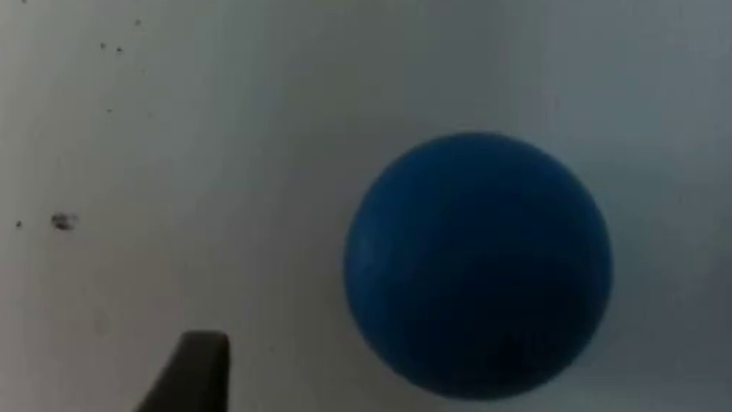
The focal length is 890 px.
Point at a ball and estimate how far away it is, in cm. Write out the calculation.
Position in the image: (478, 260)
Opposite edges: (383, 172), (572, 361)
Size in pixels = √((572 - 383)² + (361 - 172)²) = 267 px
Physical size ≈ 4.2 cm
Depth = focal length · physical size / size in pixels = 890 · 4.2 / 267 = 14.0 cm
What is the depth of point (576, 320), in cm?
13.9
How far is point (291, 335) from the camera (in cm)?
17.7
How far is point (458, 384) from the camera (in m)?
0.144
